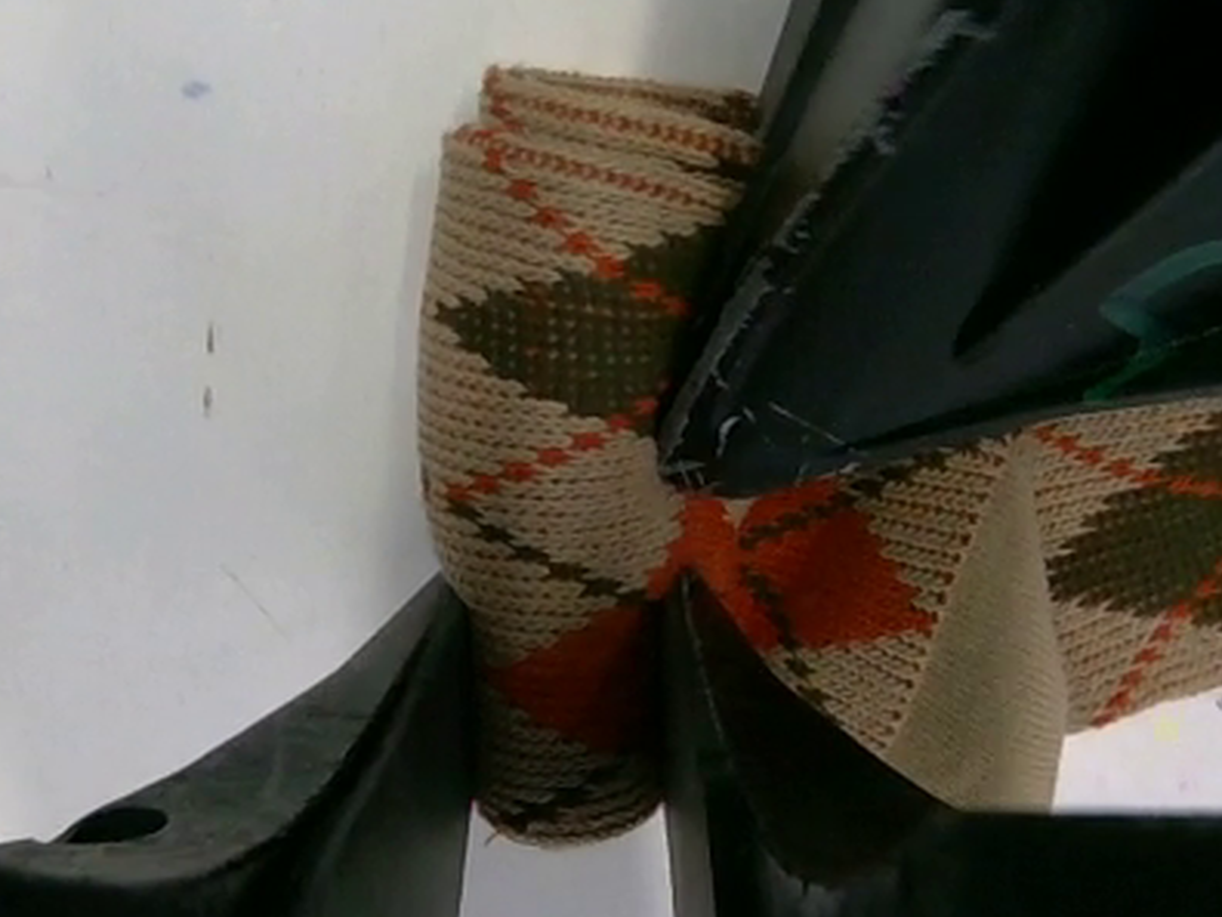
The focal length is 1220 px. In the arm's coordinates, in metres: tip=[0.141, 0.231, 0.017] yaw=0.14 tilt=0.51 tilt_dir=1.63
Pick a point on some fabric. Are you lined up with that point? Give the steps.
Fabric: at (995, 597)
Spot straight below the gripper: (568, 595)
Gap right in the picture ~ 0.051 m
Gap up in the picture ~ 0.003 m
Picture right, in the arm's axes = (cos(yaw), sin(yaw)) = (cos(0.14), sin(0.14)) = (0.990, 0.140)
Picture up, in the arm's axes = (-sin(yaw), cos(yaw)) = (-0.140, 0.990)
Move = gap right * picture right + gap up * picture up = 0.051 * (0.990, 0.140) + 0.003 * (-0.140, 0.990) = (0.050, 0.010) m
Goal = tip + move = (0.141, 0.231) + (0.050, 0.010) = (0.191, 0.241) m
Distance to move = sqrt(0.050**2 + 0.010**2) = 0.051 m
Lined up (within 0.02 m)? 0.051 >= 0.02, so no
